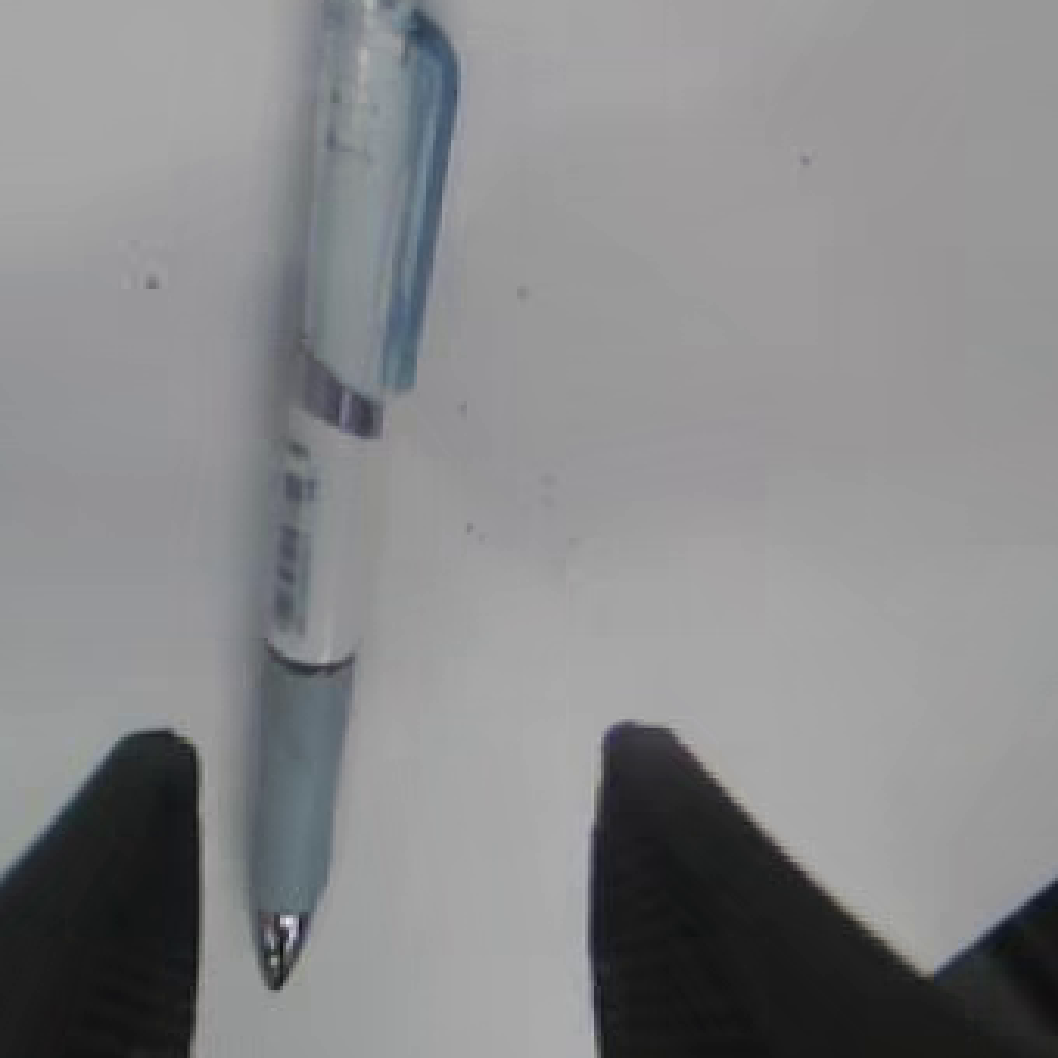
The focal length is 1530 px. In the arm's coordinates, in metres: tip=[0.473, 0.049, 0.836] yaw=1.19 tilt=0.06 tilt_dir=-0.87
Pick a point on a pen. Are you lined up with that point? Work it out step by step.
Pen: at (340, 396)
Spot straight below the gripper: (409, 441)
Error right in the image: about -0.008 m
Error up in the image: about 0.009 m
Image right, in the arm's axes = (cos(yaw), sin(yaw)) = (cos(1.19), sin(1.19)) = (0.372, 0.928)
Image up, in the arm's axes = (-sin(yaw), cos(yaw)) = (-0.928, 0.372)
Move = error right * image right + error up * image up = -0.008 * (0.372, 0.928) + 0.009 * (-0.928, 0.372) = (-0.011, -0.004) m
New position = tip + move = (0.473, 0.049) + (-0.011, -0.004) = (0.462, 0.045) m
Distance to move = sqrt((-0.011)^2 + (-0.004)^2) = 0.012 m
Lined up (within 0.02 m)? 0.012 < 0.02, so yes
